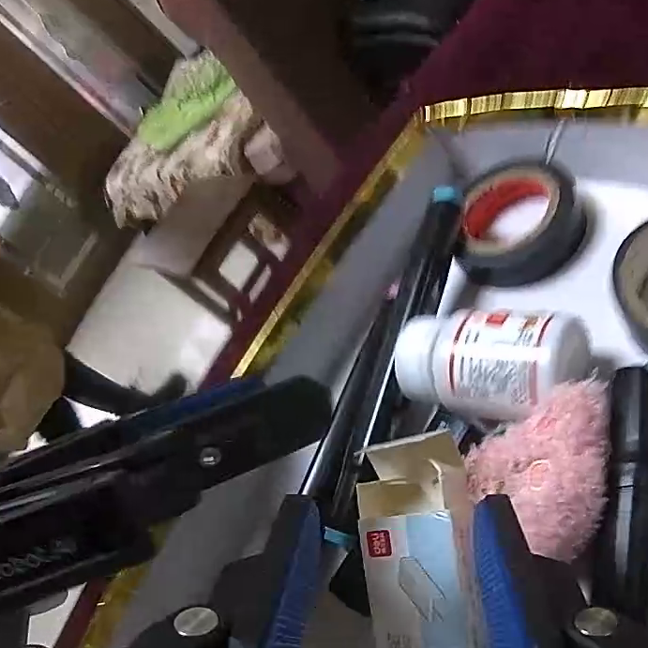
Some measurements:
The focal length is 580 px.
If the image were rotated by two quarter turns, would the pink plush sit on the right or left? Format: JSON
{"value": "left"}

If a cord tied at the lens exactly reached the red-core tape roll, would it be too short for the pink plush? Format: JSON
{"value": "no"}

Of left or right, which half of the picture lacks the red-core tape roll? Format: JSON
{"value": "left"}

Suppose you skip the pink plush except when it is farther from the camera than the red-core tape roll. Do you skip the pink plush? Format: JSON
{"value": "yes"}

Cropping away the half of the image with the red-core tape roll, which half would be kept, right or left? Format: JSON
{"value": "left"}

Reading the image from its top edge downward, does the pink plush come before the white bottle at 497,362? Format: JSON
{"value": "no"}

